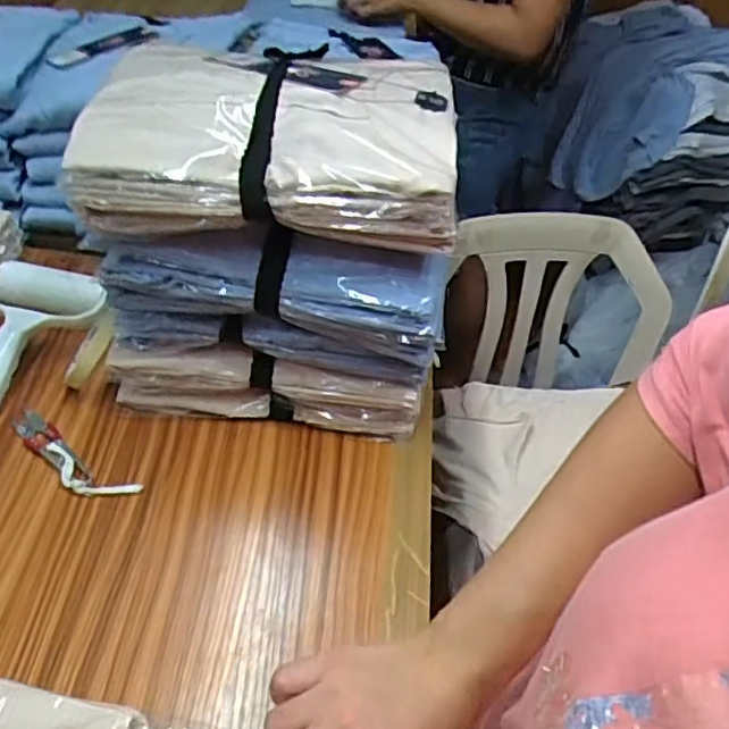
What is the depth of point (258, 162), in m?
0.474
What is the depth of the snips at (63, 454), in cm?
55.4
